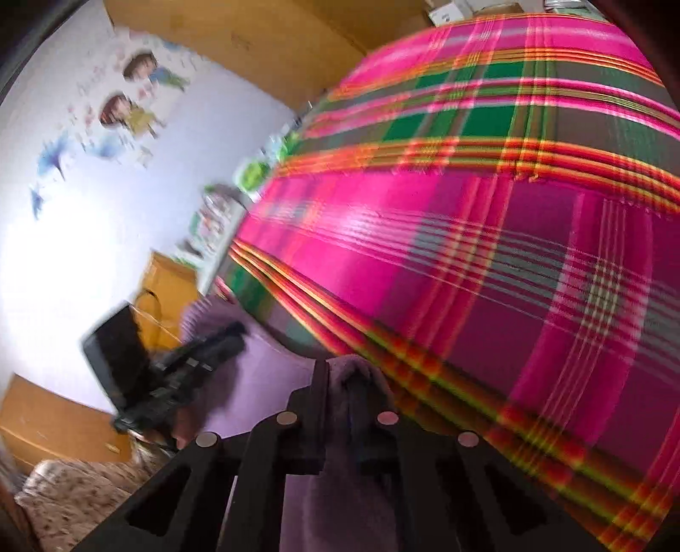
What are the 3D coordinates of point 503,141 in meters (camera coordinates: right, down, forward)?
(0.096, -0.091, 0.108)

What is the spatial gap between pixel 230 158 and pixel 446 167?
57.23 inches

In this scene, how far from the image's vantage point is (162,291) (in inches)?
42.97

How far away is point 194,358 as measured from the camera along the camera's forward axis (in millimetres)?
206

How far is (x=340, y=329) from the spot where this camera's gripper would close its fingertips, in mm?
34

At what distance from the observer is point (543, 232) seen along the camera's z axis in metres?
0.09

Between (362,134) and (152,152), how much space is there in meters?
1.40

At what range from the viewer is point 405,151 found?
0.547 feet

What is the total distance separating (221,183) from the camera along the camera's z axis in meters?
1.26

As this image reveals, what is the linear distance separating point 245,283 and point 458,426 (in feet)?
0.89

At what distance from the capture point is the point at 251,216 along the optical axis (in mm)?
369

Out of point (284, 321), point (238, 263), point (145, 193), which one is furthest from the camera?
point (145, 193)

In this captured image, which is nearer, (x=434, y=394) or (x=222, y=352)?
(x=434, y=394)

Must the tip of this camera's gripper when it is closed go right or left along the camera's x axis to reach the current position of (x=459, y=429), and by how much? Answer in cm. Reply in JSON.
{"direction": "right", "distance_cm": 4.9}

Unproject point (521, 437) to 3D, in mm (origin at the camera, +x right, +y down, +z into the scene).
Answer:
(69, 52, 69)

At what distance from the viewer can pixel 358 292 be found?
15.7 cm

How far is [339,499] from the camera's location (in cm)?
9.5

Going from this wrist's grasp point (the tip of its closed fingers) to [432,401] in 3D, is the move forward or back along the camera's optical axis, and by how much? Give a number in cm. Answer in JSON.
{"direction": "back", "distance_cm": 2.7}

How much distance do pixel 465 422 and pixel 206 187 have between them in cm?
147.8

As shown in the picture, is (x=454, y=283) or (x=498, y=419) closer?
(x=498, y=419)

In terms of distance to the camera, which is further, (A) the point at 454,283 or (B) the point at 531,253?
(A) the point at 454,283

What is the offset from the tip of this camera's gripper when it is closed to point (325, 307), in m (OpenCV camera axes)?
(-0.009, -0.030, 0.046)

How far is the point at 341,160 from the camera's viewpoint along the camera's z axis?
0.755ft

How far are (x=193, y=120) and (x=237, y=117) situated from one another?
254 mm

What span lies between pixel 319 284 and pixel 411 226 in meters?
0.08

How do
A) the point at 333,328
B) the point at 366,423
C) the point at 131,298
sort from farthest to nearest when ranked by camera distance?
1. the point at 131,298
2. the point at 333,328
3. the point at 366,423

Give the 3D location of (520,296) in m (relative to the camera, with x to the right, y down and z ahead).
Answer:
(0.075, -0.001, 0.088)
